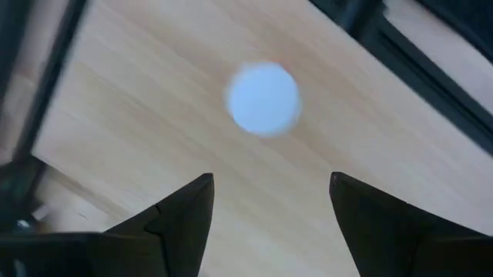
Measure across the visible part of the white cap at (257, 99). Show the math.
Real size ≈ 2.5 cm
Endpoints: (227, 103), (298, 95)
Size in pixels = √((298 - 227)² + (103 - 95)²) = 71 px
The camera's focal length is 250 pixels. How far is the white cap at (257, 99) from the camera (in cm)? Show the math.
Distance from the camera = focal length × real size / size in pixels = 250 × 2.5 / 71 = 8.8 cm
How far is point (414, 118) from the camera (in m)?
0.149
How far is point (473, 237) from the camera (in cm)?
4.6
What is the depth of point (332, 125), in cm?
15.5
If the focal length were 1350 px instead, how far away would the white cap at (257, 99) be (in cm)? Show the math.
Distance from the camera = focal length × real size / size in pixels = 1350 × 2.5 / 71 = 47.5 cm
